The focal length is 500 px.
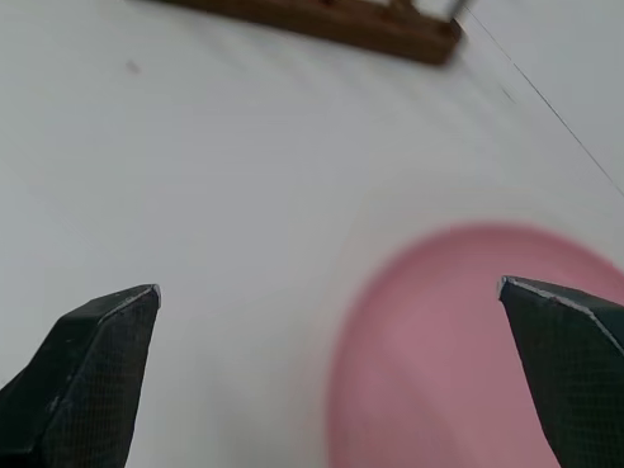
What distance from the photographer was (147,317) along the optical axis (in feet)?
0.32

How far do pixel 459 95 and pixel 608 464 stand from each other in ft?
0.92

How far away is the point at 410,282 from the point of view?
0.764 feet

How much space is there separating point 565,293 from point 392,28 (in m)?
0.25

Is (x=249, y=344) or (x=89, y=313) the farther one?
(x=249, y=344)

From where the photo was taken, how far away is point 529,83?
0.34 metres

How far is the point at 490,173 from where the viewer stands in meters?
0.30

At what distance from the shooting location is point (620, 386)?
69mm

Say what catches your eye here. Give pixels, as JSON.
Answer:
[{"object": "pink plate", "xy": [478, 386]}]

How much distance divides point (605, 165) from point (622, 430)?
0.31 metres

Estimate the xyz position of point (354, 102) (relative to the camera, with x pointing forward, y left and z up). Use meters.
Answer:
(0.292, -0.024, 0.077)

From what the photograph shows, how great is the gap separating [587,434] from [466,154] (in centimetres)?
24.2

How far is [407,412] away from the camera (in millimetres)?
199

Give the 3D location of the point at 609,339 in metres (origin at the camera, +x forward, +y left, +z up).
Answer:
(0.072, -0.042, -0.015)

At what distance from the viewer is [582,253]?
0.28 metres

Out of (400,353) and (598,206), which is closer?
(400,353)

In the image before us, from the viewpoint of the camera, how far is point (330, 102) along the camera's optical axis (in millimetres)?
287
